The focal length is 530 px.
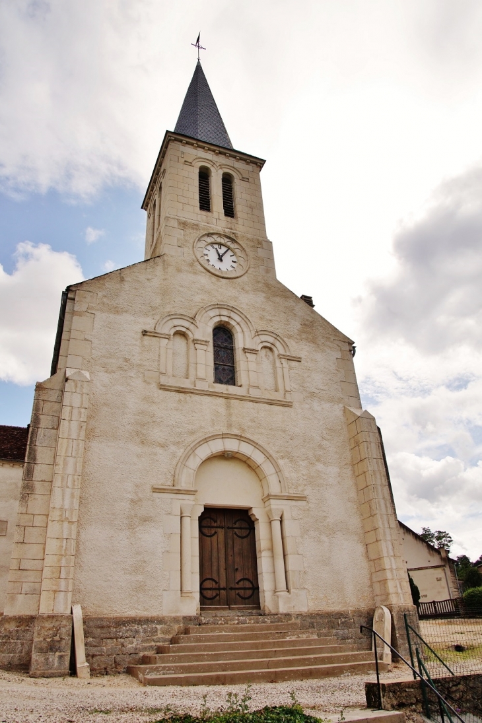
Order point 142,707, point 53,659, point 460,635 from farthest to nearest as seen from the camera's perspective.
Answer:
point 460,635
point 53,659
point 142,707

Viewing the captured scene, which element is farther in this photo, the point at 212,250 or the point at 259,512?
the point at 212,250

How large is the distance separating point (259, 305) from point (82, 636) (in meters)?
9.07

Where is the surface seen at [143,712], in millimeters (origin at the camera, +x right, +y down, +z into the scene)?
(-1067, 3841, 5801)

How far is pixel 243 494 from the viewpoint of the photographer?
39.5ft

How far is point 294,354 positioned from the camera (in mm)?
14258

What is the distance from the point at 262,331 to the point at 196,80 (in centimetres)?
1470

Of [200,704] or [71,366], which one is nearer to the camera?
[200,704]

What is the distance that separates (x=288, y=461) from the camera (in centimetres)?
1246

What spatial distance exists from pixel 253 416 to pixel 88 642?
580cm

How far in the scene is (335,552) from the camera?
11.9m

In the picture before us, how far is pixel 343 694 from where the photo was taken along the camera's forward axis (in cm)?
720

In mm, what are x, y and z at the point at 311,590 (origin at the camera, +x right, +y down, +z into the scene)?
(1497, 4878, 11273)

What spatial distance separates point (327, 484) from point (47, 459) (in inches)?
250

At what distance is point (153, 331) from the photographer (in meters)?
12.8

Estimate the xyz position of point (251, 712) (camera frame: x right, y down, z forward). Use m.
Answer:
(0.12, 3.89, 5.88)

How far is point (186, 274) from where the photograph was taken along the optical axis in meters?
14.2

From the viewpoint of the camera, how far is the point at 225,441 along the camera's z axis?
1210cm

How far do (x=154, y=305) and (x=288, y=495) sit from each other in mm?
5651

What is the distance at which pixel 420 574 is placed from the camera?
26.6 meters

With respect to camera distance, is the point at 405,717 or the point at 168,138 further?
the point at 168,138

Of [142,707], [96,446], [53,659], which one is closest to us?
[142,707]

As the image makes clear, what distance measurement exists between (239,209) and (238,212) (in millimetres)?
127
